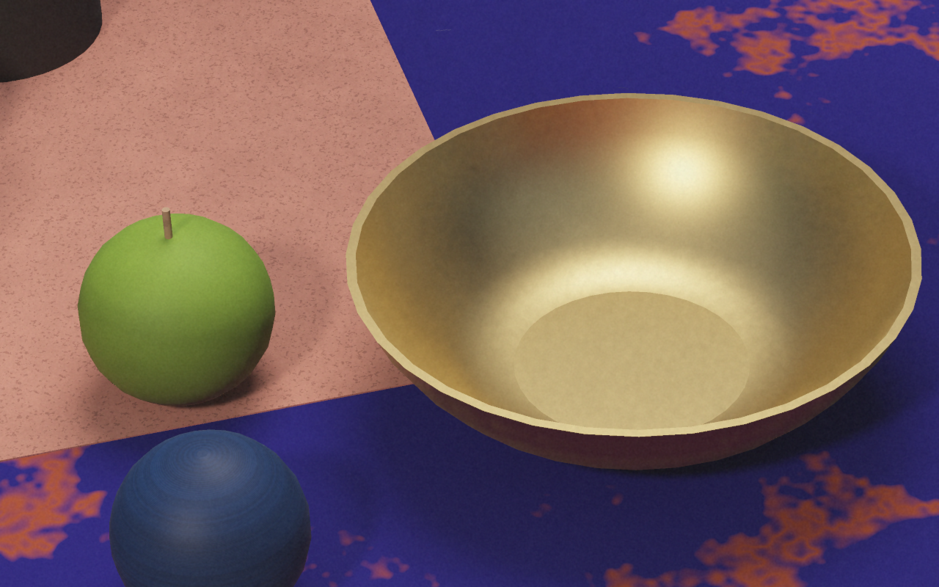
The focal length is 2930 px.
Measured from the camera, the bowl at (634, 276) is 952 mm away.
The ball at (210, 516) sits 797 mm from the camera.
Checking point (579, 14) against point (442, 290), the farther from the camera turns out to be point (579, 14).
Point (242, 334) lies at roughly 887 mm from the camera.
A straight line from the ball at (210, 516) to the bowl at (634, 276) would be 209 mm long.
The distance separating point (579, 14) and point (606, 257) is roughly 164 mm.
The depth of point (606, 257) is 956 mm.
